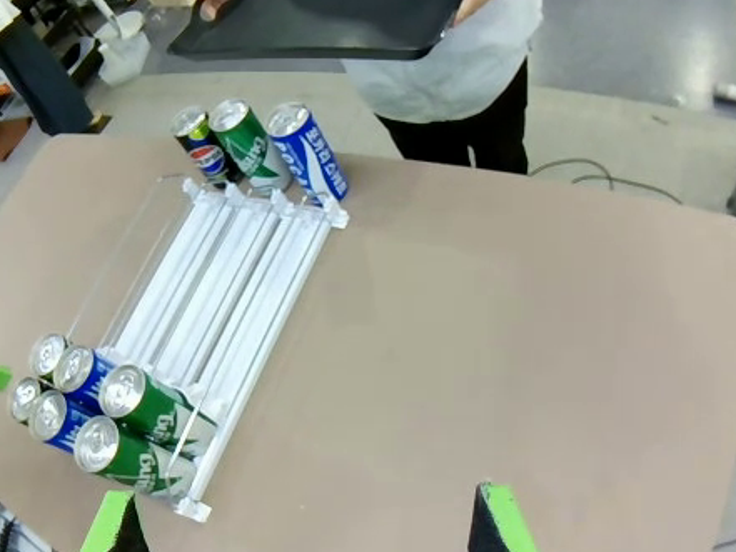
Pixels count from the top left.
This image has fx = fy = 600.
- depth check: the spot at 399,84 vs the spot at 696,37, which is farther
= spot at 696,37
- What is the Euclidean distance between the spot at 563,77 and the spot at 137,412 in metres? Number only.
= 1.839
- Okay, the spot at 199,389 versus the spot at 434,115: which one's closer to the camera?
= spot at 199,389
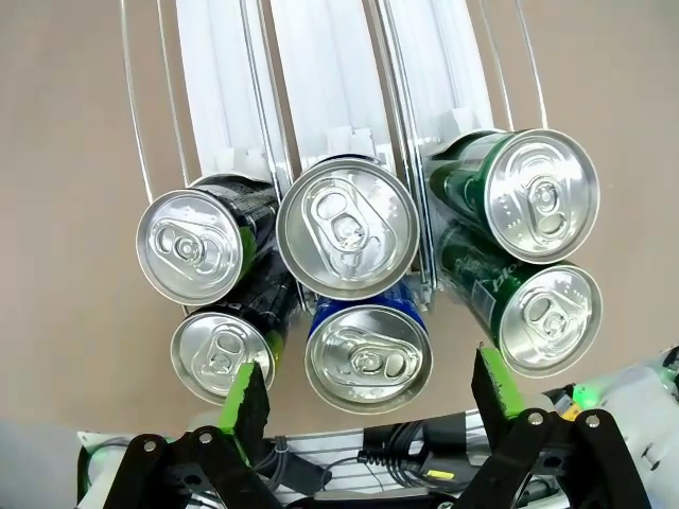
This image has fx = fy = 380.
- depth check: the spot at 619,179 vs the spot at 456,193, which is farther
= spot at 619,179
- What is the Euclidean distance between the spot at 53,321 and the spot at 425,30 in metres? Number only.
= 0.432
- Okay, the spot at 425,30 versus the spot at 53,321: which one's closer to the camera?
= spot at 425,30
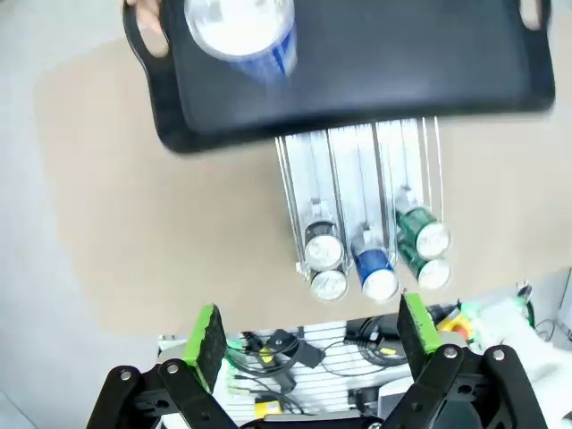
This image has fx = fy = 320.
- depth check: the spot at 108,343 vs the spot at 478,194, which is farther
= spot at 108,343
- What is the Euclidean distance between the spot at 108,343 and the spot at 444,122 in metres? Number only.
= 2.130
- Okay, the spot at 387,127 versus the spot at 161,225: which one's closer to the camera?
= spot at 387,127
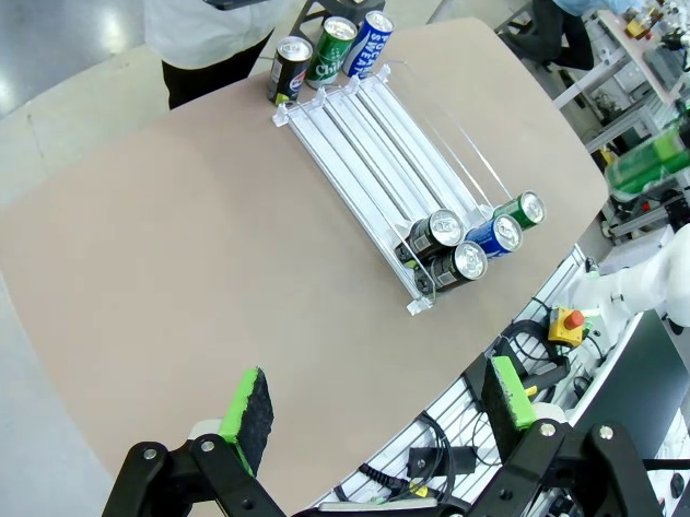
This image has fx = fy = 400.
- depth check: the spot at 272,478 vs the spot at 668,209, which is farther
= spot at 668,209
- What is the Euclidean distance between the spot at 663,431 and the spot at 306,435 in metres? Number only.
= 1.098
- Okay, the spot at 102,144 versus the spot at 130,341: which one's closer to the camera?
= spot at 130,341
